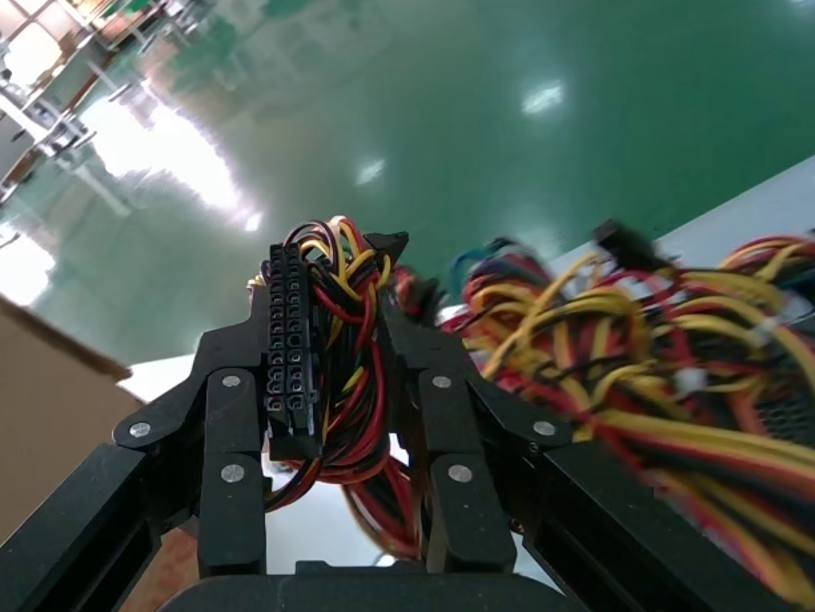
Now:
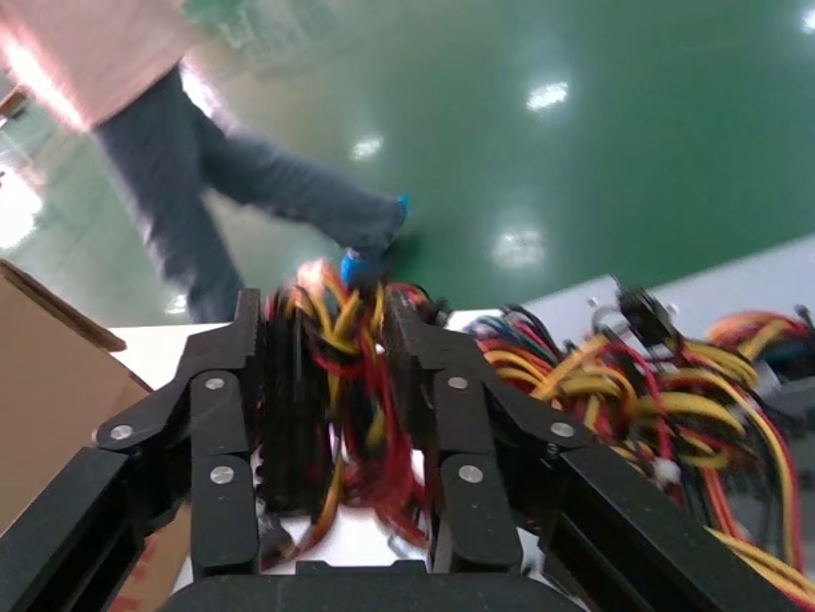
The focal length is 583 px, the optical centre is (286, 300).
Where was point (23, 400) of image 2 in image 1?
[27, 433]
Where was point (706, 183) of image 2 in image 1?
[715, 161]
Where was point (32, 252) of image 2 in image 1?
[50, 310]
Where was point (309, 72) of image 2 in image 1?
[304, 104]
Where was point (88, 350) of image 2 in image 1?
[91, 378]
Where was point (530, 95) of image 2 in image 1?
[525, 95]
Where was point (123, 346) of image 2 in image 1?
[128, 374]
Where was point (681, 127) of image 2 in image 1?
[680, 110]
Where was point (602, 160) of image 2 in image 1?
[605, 152]
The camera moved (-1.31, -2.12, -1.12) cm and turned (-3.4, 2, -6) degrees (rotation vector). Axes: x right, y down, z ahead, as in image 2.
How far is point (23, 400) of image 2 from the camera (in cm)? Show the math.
In image 1: (27, 433)
Lens distortion: small
Corrected for the turn = (27, 433) rotated by (3.4, -2, 6) degrees = (-6, 370)
Disparity in y = 370 - 400 = -30 px
Pixels from centre = 370 - 300 = 70 px
Depth = (focal length · move down - pixels from centre · move ahead) / disparity = (583 · (-2.12) - 70 · (-1.12)) / (-30) = (-1235.96 - (-78.4)) / (-30) = -1157.56 / (-30) = 38.6 cm
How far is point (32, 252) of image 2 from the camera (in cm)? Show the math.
In image 1: (50, 310)
Lens distortion: small
Corrected for the turn = (50, 310) rotated by (3.4, -2, 6) degrees = (28, 249)
Disparity in x = 28 - 32 = -4 px, too small to triangulate
Estimated depth ≈ 366.3 cm
